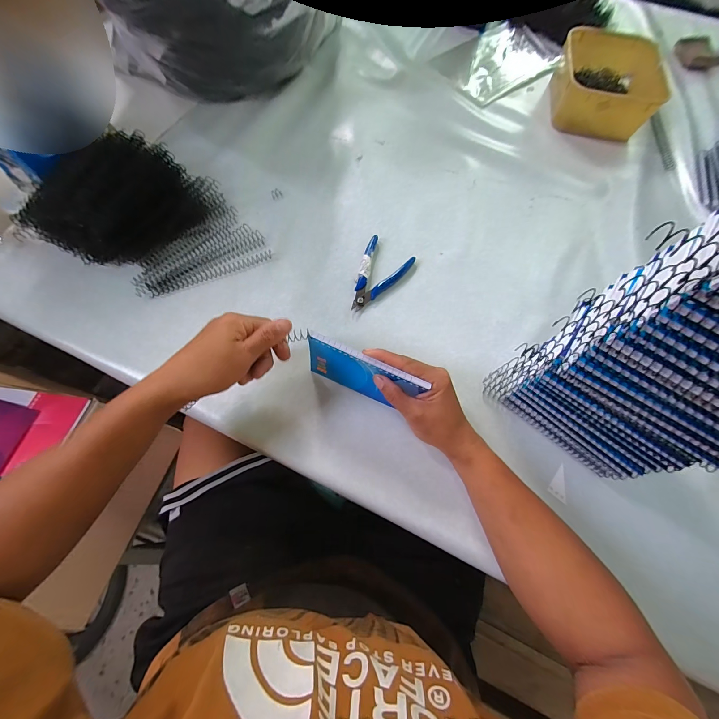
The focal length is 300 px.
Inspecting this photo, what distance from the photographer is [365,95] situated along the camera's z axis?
557 mm

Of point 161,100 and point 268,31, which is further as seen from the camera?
point 161,100

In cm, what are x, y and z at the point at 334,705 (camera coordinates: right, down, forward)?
(-1.6, 22.5, 19.7)

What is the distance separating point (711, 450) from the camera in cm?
22.0

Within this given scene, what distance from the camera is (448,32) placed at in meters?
0.67

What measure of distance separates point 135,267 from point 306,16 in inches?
18.43

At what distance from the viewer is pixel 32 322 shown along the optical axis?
0.39 meters

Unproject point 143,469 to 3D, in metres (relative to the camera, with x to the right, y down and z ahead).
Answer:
(-0.339, 0.173, 0.475)

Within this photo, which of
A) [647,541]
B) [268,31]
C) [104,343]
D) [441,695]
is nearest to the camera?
[441,695]

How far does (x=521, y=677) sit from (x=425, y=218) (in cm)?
102.8

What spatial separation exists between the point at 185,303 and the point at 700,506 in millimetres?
638

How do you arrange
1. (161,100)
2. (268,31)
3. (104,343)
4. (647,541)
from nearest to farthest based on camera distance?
(647,541)
(104,343)
(268,31)
(161,100)

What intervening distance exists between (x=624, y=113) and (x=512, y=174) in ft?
0.67

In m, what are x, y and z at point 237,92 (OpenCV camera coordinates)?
(-0.211, -0.461, 0.523)

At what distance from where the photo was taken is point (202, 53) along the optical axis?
1.530ft

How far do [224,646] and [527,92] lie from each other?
0.91 m

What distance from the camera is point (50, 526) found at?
224mm

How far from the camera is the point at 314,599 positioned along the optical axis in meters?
0.34

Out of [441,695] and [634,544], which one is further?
[634,544]

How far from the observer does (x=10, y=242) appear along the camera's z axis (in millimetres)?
410

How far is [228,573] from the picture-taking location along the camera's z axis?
0.39 meters

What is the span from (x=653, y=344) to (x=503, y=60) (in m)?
0.76

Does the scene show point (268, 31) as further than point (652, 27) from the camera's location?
No
